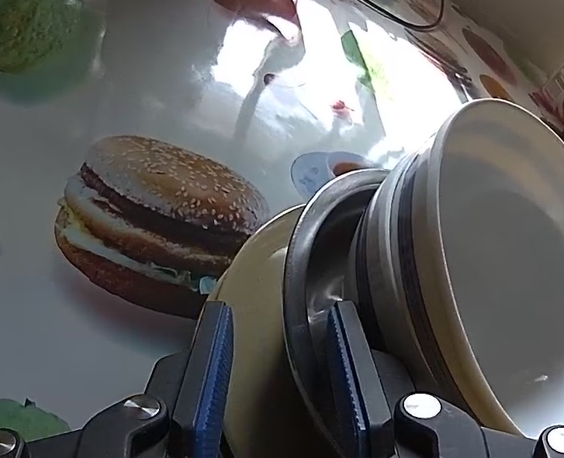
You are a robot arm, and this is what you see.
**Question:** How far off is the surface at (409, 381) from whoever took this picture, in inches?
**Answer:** Roughly 3.7 in.

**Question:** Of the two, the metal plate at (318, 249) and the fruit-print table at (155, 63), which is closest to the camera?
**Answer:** The metal plate.

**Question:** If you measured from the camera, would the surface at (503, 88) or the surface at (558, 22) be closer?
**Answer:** The surface at (503, 88).

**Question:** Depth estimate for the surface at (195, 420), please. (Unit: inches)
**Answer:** Roughly 3.0 in.

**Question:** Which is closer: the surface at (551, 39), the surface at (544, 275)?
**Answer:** The surface at (544, 275).

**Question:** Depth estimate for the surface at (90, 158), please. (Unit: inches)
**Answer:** Roughly 7.6 in.

